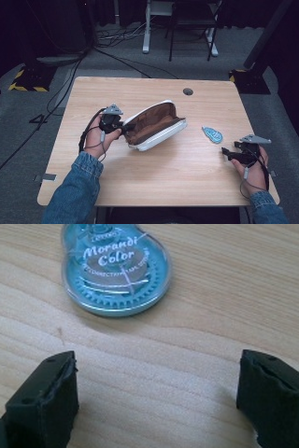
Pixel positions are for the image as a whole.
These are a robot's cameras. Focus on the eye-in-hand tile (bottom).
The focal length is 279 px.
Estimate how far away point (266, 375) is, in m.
0.076
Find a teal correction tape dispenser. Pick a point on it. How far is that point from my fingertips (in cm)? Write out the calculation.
Where the fingertips would meet: at (155, 365), depth ~ 11.2 cm
Teal correction tape dispenser: at (115, 266), depth ~ 12.7 cm
Forward = object depth - fingertip depth = 12.7 - 11.2 = 1.5 cm
Right of the fingertips ~ -1.7 cm
Down from the fingertips ~ -4.4 cm
Distance = sqrt(forward**2 + right**2 + down**2) = sqrt(1.5**2 + (-1.7)**2 + (-4.4)**2) = 4.9 cm
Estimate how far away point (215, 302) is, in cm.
13.4
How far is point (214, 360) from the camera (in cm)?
11.8
